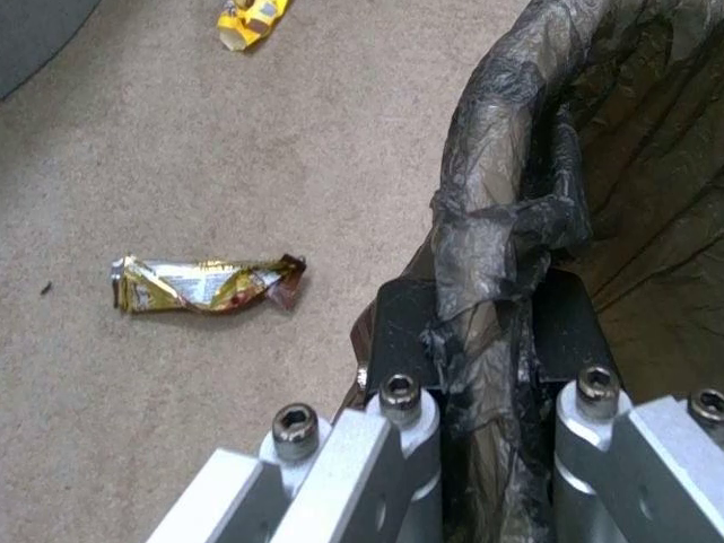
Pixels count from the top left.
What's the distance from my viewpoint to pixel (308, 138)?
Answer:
Around 71.5 centimetres.
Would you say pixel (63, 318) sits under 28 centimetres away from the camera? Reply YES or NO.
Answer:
NO.
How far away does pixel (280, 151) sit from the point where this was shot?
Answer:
Around 70.2 centimetres.
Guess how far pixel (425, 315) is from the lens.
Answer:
Around 12.1 centimetres.
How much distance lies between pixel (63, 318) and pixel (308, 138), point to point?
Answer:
Around 30.8 centimetres.
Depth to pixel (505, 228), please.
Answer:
Around 11.6 centimetres.
